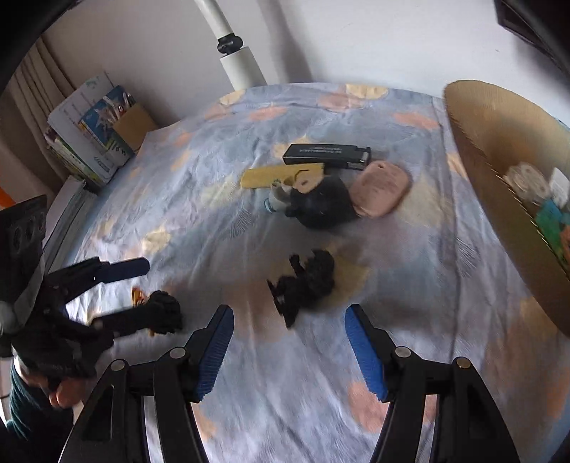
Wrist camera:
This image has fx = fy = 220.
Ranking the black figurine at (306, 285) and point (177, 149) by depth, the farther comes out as point (177, 149).
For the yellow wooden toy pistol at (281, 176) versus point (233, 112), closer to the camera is the yellow wooden toy pistol at (281, 176).
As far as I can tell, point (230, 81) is 24.7 cm from the camera.
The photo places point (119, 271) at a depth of 16.1 cm.
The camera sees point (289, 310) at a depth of 13.2 cm.
